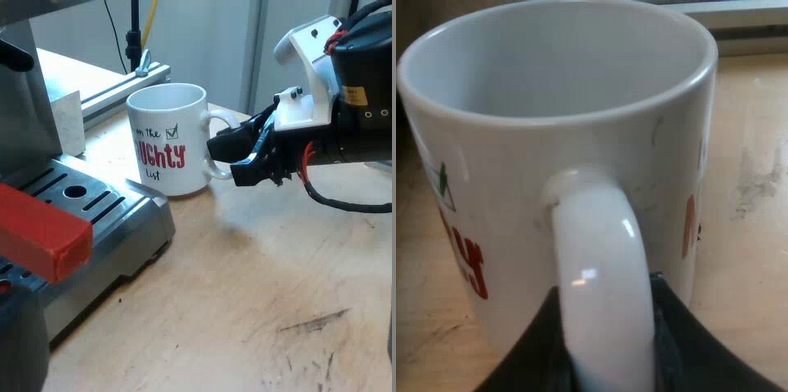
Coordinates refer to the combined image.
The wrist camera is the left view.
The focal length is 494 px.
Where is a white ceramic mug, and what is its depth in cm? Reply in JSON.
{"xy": [166, 143], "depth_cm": 47.4}
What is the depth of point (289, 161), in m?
0.43
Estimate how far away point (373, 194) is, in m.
0.56
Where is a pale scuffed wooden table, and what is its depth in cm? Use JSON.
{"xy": [269, 310], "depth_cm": 41.1}
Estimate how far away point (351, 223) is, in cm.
51.9
